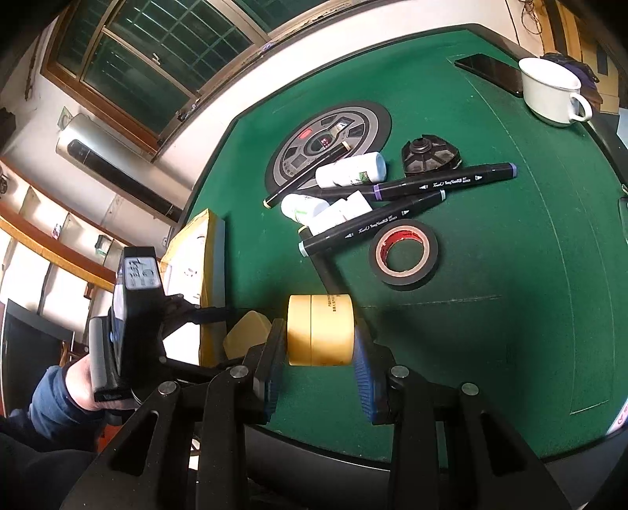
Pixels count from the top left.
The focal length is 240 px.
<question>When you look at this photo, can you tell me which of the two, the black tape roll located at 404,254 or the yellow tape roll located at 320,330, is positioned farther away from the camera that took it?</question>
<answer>Between the black tape roll located at 404,254 and the yellow tape roll located at 320,330, the object deeper in the scene is the black tape roll.</answer>
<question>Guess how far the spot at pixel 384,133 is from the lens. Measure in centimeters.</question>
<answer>The spot at pixel 384,133 is at a depth of 26.9 cm.</answer>
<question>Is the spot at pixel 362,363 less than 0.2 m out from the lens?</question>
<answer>yes</answer>
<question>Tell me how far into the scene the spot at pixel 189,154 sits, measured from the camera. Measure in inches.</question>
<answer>The spot at pixel 189,154 is at a depth of 61.4 in.</answer>
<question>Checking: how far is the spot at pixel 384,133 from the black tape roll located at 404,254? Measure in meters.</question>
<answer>From the spot at pixel 384,133 to the black tape roll located at 404,254 it is 0.178 m.</answer>
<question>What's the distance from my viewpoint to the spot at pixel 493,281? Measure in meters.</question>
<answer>Looking through the camera, the spot at pixel 493,281 is about 0.144 m away.</answer>
